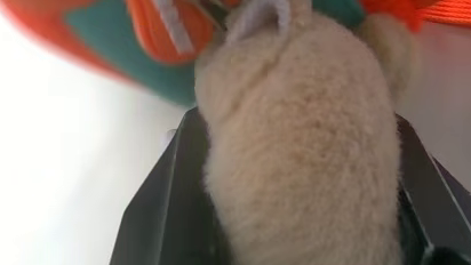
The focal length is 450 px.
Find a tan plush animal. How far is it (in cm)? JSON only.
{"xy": [305, 181], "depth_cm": 5.4}
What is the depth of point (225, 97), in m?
0.061
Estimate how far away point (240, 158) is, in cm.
5.8
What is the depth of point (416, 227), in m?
0.060
